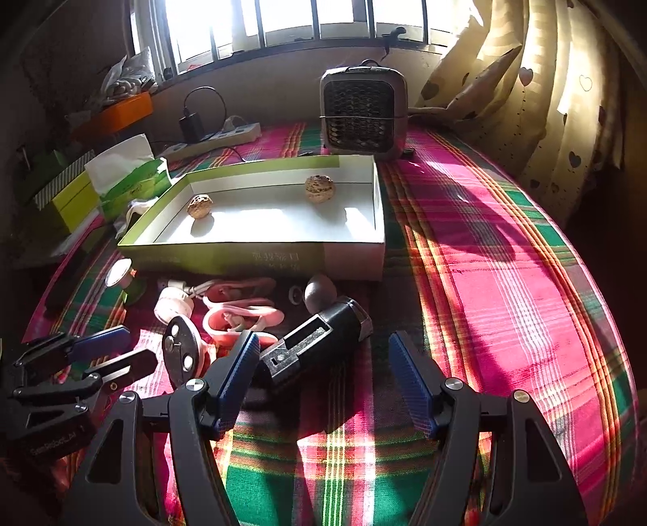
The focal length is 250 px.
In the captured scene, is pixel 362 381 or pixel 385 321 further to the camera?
pixel 385 321

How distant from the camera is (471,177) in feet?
0.91

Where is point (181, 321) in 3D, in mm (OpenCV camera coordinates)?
(-87, 31, 135)

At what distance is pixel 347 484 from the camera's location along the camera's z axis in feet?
0.29

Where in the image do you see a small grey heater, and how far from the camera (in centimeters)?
[361, 115], 26.9 centimeters

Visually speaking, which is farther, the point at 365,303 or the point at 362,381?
the point at 365,303

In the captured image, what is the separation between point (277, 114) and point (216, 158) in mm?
266

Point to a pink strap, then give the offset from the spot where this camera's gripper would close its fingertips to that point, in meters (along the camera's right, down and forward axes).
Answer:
(239, 313), offset (-0.052, -0.010, 0.018)

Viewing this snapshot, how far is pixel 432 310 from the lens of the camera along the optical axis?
0.15 meters

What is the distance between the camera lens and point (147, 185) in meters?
0.30

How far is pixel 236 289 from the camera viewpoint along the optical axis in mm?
164

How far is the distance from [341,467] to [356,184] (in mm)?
261

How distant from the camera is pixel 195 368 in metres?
0.12

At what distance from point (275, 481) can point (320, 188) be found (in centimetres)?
23.1

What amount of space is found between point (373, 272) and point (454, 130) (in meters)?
0.52

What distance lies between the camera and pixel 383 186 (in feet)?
0.87

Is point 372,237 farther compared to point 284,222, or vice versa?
point 284,222

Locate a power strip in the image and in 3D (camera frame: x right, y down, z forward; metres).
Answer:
(218, 135), at (-0.226, -0.300, 0.457)

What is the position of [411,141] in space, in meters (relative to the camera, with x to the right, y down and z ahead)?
(0.161, -0.231, 0.380)

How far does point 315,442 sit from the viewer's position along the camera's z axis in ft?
0.35

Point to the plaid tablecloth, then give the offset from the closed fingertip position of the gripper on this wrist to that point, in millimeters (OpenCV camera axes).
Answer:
(505, 304), offset (135, -13, 17)
